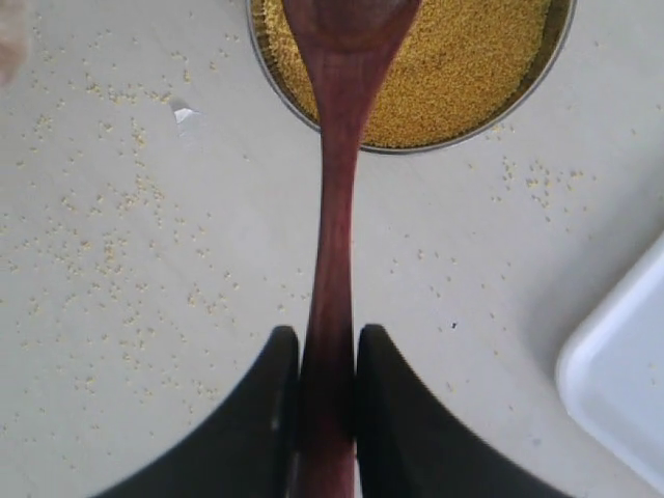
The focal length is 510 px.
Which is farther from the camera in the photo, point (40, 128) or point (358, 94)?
point (40, 128)

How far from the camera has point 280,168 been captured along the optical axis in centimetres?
29.2

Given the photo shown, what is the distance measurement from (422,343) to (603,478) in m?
0.117

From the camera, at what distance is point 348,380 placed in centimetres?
10.3

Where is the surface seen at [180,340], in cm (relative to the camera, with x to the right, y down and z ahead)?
(-8.8, 6.7, 30.2)

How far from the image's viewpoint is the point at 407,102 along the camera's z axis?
240mm

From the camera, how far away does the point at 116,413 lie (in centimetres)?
30.8

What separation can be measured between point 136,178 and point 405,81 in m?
0.166

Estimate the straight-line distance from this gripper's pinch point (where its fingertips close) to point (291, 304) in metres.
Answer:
0.175

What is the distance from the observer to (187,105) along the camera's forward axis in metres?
0.297

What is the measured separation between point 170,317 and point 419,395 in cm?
24.3

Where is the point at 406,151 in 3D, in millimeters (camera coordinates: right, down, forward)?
(33, -32, 219)

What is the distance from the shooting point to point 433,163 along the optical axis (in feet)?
0.924

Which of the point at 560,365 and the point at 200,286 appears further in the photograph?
the point at 200,286

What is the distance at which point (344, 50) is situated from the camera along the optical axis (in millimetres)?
116

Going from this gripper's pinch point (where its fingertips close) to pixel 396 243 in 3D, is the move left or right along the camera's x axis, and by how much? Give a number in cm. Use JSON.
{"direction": "right", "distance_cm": 3.8}

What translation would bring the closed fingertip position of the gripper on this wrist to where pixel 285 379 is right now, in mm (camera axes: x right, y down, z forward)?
(-7, -5, -30)

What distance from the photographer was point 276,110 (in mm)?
291

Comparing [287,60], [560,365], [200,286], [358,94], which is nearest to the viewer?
[358,94]

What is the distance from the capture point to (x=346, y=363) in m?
0.103

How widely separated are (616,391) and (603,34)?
0.187 meters

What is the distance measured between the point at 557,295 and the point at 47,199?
298mm

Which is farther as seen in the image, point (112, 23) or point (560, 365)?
point (112, 23)

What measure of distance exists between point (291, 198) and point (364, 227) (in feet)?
0.148

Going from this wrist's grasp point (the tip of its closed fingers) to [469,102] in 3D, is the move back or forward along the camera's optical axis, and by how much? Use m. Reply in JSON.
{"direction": "forward", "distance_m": 0.116}

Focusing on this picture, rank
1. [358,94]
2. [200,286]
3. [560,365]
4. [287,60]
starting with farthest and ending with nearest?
1. [200,286]
2. [560,365]
3. [287,60]
4. [358,94]

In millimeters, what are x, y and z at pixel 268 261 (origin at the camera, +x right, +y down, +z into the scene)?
(-36, 20, 294)
